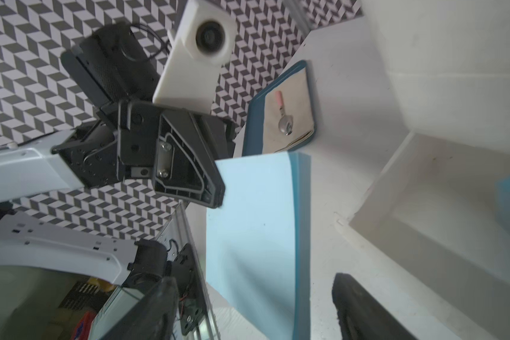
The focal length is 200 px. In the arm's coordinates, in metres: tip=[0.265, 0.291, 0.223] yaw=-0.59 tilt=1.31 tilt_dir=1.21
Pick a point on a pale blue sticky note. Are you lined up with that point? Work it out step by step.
Pale blue sticky note: at (257, 261)
Where the gripper would land, going straight down: (253, 287)
Gap right in the image ≈ 0.007 m
Gap up in the image ≈ 0.008 m
Image right, in the arm's axes = (cos(yaw), sin(yaw)) = (cos(-0.59), sin(-0.59)) = (0.831, -0.556)
Image up, in the arm's axes = (-sin(yaw), cos(yaw)) = (0.556, 0.831)
Move = gap right × image right + gap up × image up = 0.007 × (0.831, -0.556) + 0.008 × (0.556, 0.831) = (0.010, 0.003) m
Target = tip + move = (0.265, 0.291) + (0.010, 0.003) = (0.275, 0.294) m
Length of the move = √(0.010² + 0.003²) = 0.010 m
Lined up (within 0.02 m)? 0.010 < 0.02, so yes
